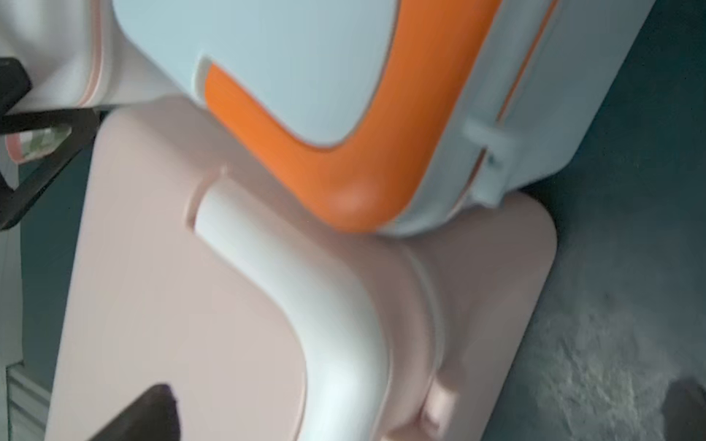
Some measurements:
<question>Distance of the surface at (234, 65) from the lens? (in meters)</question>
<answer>Its depth is about 0.144m.</answer>
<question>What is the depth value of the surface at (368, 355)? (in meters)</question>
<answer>I'd estimate 0.133m.</answer>
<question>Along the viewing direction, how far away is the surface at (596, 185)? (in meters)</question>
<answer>I'd estimate 0.229m.</answer>
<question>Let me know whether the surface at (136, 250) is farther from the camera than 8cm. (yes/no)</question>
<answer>Yes</answer>
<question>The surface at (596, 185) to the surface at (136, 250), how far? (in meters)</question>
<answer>Looks like 0.200m.</answer>
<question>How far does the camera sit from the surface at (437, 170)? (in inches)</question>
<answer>I'd estimate 4.6in.</answer>
